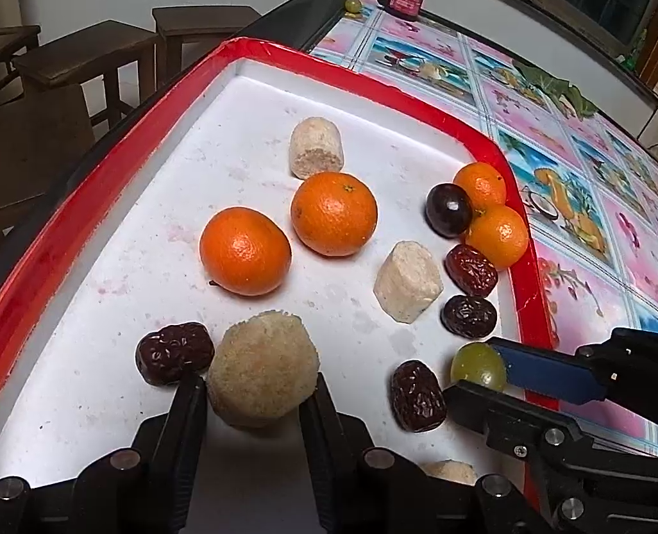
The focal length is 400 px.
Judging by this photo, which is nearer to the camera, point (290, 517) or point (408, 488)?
point (408, 488)

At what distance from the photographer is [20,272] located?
0.316 feet

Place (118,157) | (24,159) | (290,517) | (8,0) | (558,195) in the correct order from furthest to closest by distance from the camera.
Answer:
(8,0) > (24,159) > (558,195) > (118,157) > (290,517)

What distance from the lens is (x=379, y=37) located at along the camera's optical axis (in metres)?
0.439

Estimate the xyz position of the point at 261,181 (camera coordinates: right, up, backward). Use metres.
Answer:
(-0.033, 0.043, -0.195)

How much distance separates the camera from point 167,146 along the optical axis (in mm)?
183

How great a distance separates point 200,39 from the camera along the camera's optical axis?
1033 millimetres

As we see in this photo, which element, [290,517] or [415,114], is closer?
[290,517]

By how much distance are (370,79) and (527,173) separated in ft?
0.573

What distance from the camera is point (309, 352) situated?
104 millimetres

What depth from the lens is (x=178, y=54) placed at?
3.430 feet

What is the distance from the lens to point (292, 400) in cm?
9.9

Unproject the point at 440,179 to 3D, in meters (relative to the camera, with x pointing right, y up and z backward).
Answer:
(0.076, 0.058, -0.253)

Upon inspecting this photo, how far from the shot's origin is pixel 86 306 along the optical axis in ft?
0.417

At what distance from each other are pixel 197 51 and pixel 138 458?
1.312m

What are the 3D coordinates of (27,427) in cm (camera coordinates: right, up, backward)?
(-9.7, -5.4, -9.4)

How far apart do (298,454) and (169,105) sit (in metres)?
0.168

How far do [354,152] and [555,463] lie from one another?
0.199 m

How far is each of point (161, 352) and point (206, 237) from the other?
1.69 inches

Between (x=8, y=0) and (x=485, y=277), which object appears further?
(x=8, y=0)

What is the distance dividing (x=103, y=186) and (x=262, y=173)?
8.5 cm

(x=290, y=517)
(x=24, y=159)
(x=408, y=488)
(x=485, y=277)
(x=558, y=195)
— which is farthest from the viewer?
(x=24, y=159)

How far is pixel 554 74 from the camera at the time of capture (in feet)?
3.896
